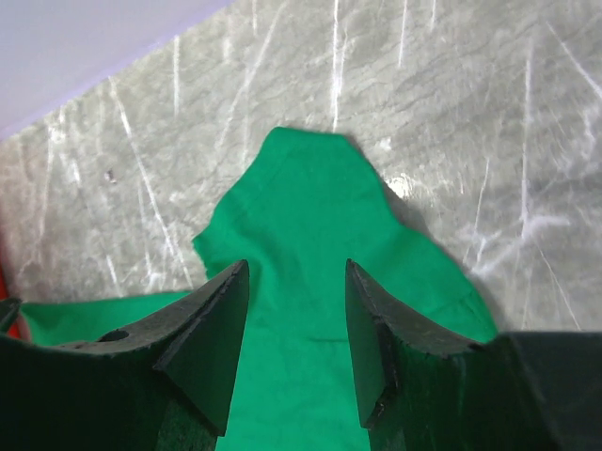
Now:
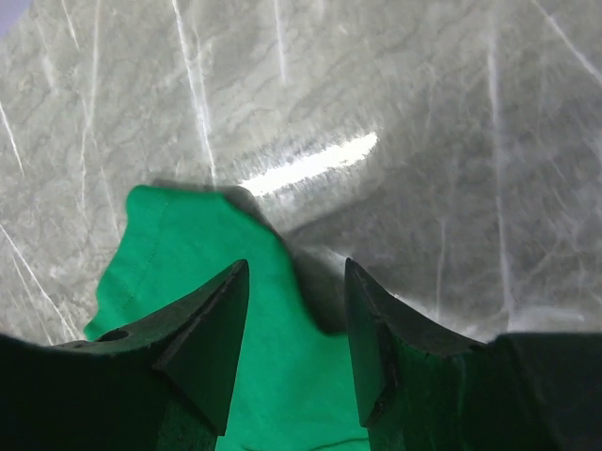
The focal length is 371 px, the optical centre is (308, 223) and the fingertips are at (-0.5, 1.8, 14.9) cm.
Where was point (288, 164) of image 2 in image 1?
[390, 118]
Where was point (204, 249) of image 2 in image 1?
[316, 174]
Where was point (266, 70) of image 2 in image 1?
[389, 59]
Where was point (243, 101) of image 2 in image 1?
[368, 77]
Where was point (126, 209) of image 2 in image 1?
[260, 144]
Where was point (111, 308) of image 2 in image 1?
[224, 221]
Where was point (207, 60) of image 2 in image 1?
[349, 50]
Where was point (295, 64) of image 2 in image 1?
[409, 56]
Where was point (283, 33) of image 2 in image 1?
[405, 38]
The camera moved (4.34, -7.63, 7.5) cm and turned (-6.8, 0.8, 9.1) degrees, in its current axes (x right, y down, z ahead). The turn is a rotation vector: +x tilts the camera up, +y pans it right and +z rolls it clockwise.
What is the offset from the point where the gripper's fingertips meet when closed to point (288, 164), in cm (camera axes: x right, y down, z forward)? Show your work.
In image 1: (390, 118)
Lens distortion: small
Without the rotation = (390, 118) rotated by (6.8, -0.8, -9.1) degrees = (366, 57)
Disparity in y = 57 − 164 = -107 px
Pixels from centre = 57 − 223 = -166 px
Depth = (focal length × move down − pixels from centre × move ahead) ÷ disparity = (371 × (-7.63) − (-166) × 7.5) ÷ (-107) = (-2830.73 − (-1245)) ÷ (-107) = -1585.73 ÷ (-107) = 14.8 cm
Right of the camera = (x − centre x) × depth ÷ focal length = (288 − 308) × 14.8 ÷ 371 = -0.8 cm
Down from the camera = (y − centre y) × depth ÷ focal length = (164 − 223) × 14.8 ÷ 371 = -2.4 cm
From the fingertips = (right, down, depth) − fingertips = (-0.8, -2.4, 14.8) − (-0.5, 1.8, 14.9) = (-0.3, -4.2, -0.1) cm
Between the fingers? no
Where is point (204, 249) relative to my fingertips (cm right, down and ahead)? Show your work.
In image 1: (316, 174)
Lens distortion: small
Without the rotation = (316, 174) rotated by (6.8, -0.8, -9.1) degrees = (299, 128)
Disparity in y = 128 − 249 = -121 px
Pixels from centre = 128 − 223 = -95 px
Depth = (focal length × move down − pixels from centre × move ahead) ÷ disparity = (371 × (-7.63) − (-95) × 7.5) ÷ (-121) = (-2830.73 − (-712.5)) ÷ (-121) = -2118.23 ÷ (-121) = 17.5 cm
Right of the camera = (x − centre x) × depth ÷ focal length = (204 − 308) × 17.5 ÷ 371 = -4.9 cm
Down from the camera = (y − centre y) × depth ÷ focal length = (249 − 223) × 17.5 ÷ 371 = 1.2 cm
From the fingertips = (right, down, depth) − fingertips = (-4.9, 1.2, 17.5) − (-0.5, 1.8, 14.9) = (-4.4, -0.6, 2.6) cm
Between the fingers? no
